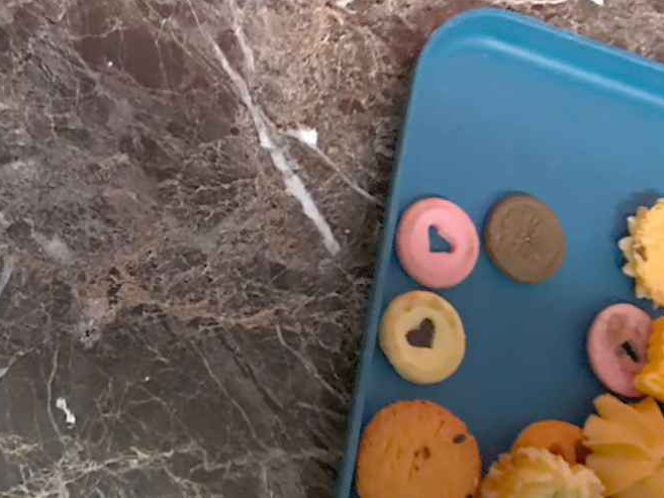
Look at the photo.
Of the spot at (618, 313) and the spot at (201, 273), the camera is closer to the spot at (201, 273).
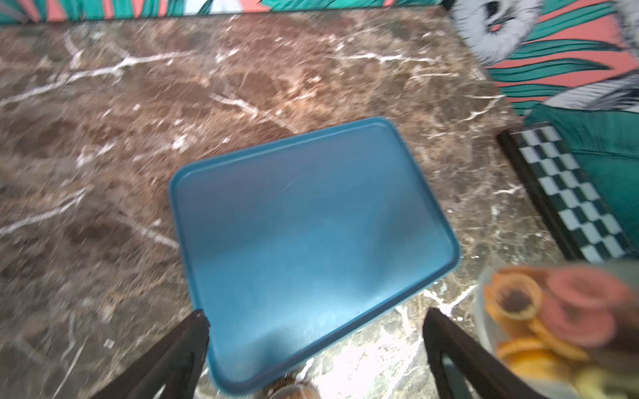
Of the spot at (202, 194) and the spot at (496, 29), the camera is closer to the spot at (202, 194).
